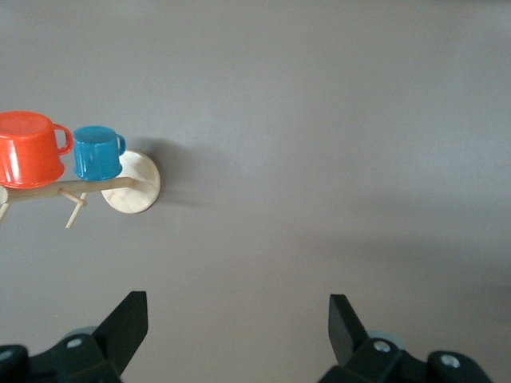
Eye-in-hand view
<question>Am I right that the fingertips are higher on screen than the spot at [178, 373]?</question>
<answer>Yes</answer>
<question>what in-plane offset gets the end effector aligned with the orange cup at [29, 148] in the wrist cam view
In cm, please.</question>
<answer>Left: 24.8 cm, then up: 9.8 cm</answer>
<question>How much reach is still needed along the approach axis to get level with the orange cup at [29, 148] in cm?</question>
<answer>19.0 cm</answer>
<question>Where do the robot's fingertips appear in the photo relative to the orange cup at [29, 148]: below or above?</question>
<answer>Below</answer>
